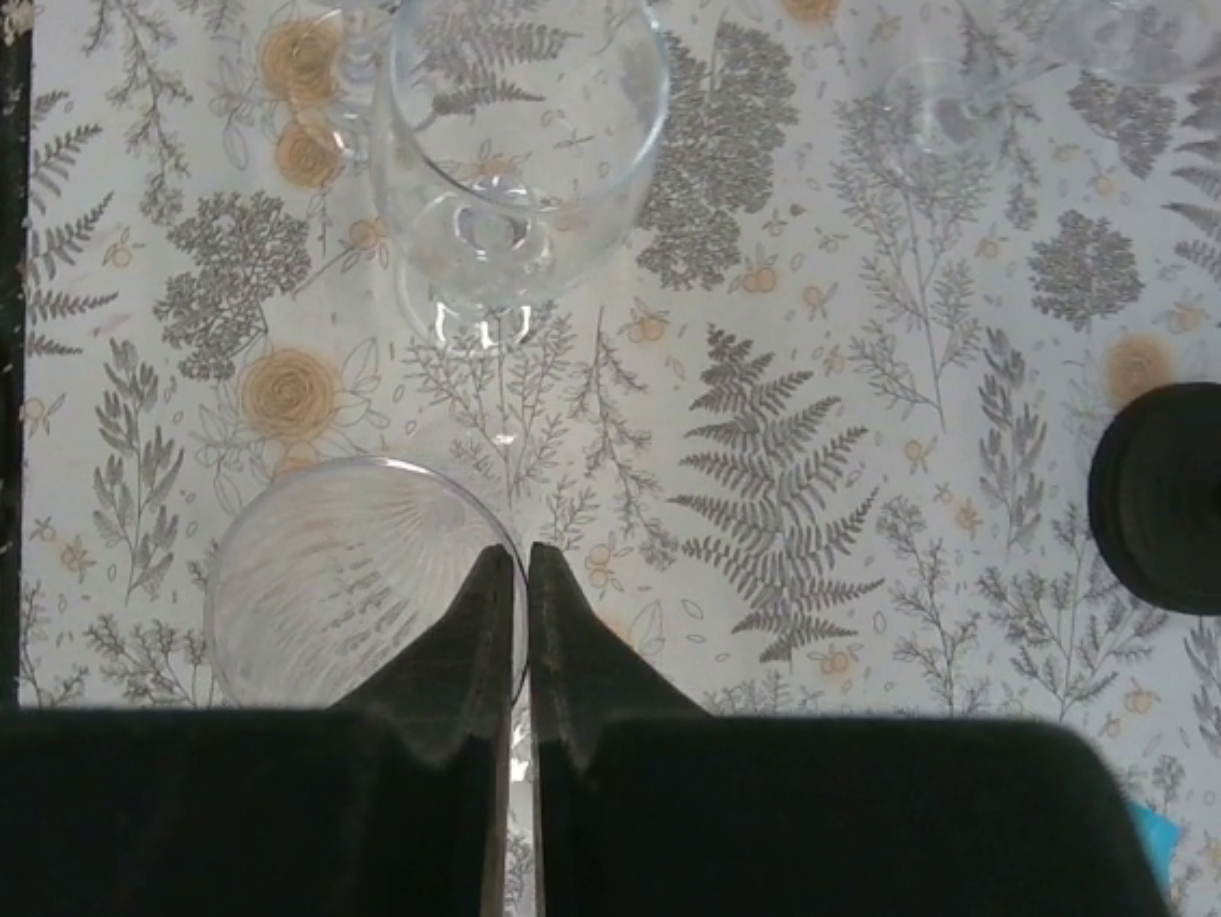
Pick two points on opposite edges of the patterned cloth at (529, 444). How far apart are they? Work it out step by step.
Physical size ≈ 49.4 cm
Edge pixels: (26, 444), (1094, 444)
Size in the image = 1094 - 26 = 1068 px
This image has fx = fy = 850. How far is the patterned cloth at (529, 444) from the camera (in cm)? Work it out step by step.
Distance from the camera = focal length * physical size / size in the image = 850 * 49.4 / 1068 = 39.3 cm
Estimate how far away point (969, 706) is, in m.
0.40
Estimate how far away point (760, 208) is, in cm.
39.7
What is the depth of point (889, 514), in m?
0.40
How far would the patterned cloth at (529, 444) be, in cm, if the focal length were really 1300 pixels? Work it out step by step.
Distance from the camera = focal length * physical size / size in the image = 1300 * 49.4 / 1068 = 60.1 cm
